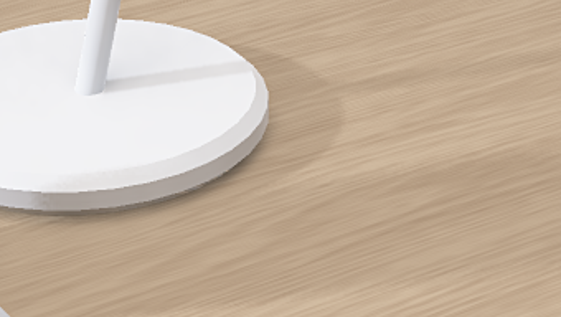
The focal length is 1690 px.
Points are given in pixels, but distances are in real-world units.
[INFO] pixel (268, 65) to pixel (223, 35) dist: 3.9 cm.
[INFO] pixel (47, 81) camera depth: 70.7 cm.
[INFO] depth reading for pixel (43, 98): 69.4 cm.
